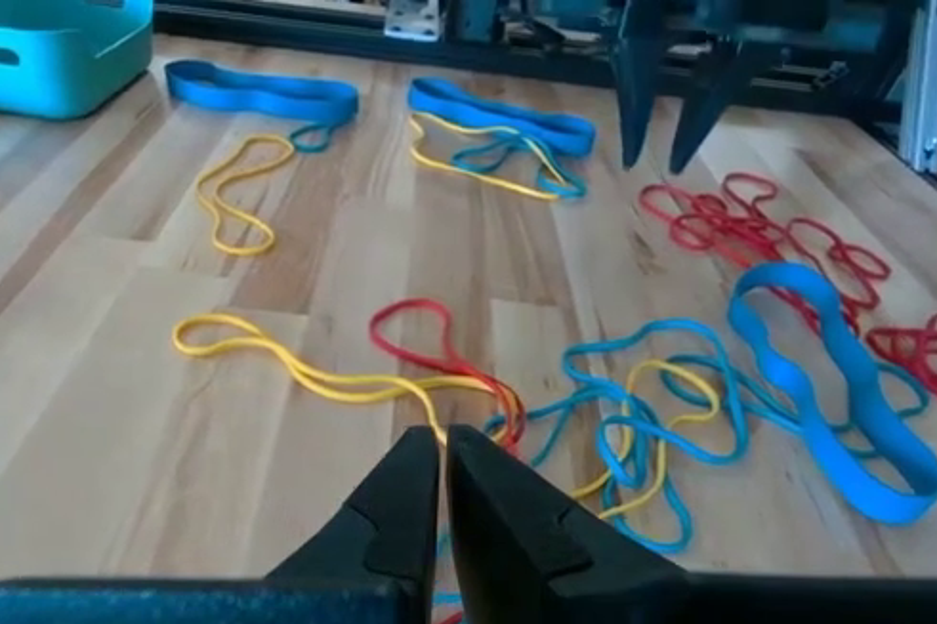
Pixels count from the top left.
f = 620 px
### How much must you move, and which ways, to put your fingers on the teal-green basket at (44, 56)? I need it in cm. Answer in JSON. Count right and up and forward as positive.
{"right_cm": -22.5, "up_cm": 9.7, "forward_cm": 32.2}

